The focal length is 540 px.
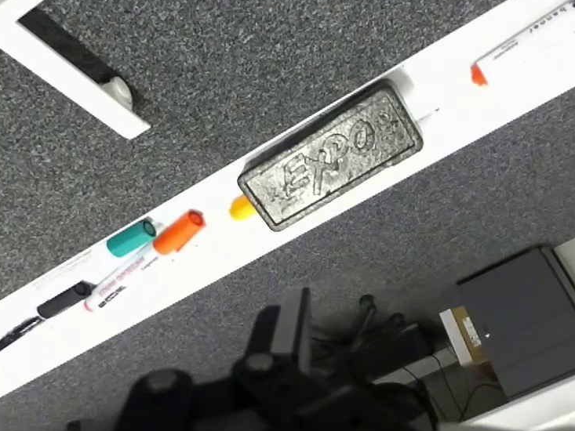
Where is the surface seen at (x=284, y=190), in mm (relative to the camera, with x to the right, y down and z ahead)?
(-1, -17, 378)

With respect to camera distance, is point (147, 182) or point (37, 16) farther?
point (147, 182)

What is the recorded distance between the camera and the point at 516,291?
2.399m

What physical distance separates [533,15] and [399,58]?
3.518 feet

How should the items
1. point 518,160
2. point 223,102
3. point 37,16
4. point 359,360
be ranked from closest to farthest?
point 37,16 < point 223,102 < point 518,160 < point 359,360

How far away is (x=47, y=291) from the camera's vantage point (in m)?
0.455

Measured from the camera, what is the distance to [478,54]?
0.361m

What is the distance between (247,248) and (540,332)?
222.0 cm

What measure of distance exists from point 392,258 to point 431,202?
0.361 m

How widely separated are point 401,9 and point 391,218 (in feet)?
2.878

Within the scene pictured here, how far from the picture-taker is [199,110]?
53.84 inches

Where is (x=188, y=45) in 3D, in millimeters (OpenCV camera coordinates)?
(-211, -370, 1224)

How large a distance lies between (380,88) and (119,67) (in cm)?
100.5

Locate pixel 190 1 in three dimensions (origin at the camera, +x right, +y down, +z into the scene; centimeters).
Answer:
(-19.3, -43.5, 114.3)

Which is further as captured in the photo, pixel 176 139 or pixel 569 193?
pixel 569 193

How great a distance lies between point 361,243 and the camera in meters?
2.057

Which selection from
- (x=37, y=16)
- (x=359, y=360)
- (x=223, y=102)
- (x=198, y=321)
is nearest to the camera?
(x=37, y=16)

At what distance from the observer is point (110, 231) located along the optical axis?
1.652 meters

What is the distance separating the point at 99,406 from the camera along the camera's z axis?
8.733 ft

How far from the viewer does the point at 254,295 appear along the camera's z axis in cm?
218.7

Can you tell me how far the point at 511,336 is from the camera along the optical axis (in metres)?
2.325

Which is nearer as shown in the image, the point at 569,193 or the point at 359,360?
the point at 569,193

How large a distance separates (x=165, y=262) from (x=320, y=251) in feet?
5.273
